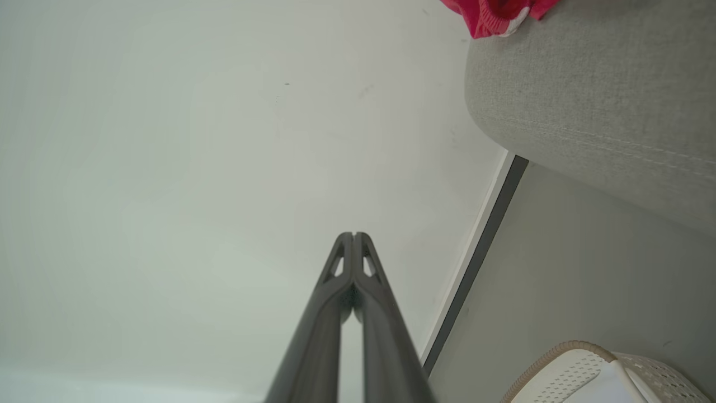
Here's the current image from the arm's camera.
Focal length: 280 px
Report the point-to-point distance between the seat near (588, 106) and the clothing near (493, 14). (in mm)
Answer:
~111 mm
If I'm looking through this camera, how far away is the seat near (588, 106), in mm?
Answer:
~181 mm
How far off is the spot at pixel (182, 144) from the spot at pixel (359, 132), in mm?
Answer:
~393 mm
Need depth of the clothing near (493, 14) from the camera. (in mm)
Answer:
~218 mm
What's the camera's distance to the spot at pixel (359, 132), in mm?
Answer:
~608 mm
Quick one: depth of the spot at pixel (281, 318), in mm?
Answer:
~830 mm
